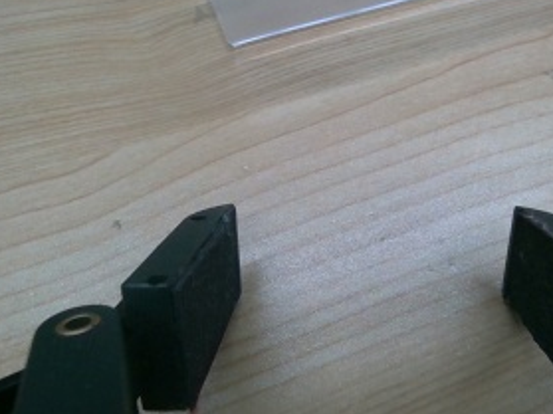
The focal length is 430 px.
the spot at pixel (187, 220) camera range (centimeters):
10.1
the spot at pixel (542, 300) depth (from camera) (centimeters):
8.9
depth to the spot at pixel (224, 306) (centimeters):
10.0
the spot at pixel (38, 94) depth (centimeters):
19.4
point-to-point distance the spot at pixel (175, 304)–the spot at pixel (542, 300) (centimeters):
7.8
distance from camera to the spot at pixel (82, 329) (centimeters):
7.0
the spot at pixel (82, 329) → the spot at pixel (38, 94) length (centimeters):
15.6
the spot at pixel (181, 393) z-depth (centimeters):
7.9
